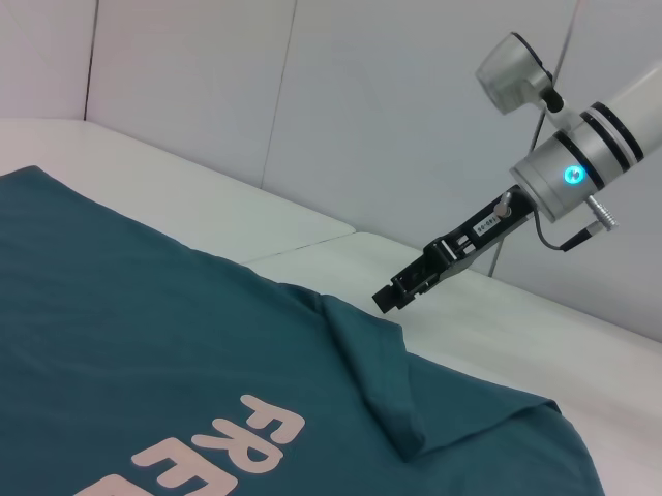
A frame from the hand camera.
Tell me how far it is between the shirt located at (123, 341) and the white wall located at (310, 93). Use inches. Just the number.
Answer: 22.5
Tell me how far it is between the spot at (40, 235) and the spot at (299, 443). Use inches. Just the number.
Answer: 13.9
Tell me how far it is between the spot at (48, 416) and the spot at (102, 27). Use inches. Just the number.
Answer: 35.8
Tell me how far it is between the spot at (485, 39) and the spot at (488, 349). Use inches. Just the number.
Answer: 16.0
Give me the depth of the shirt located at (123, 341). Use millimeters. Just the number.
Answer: 452
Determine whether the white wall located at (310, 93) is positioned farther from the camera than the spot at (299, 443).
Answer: yep
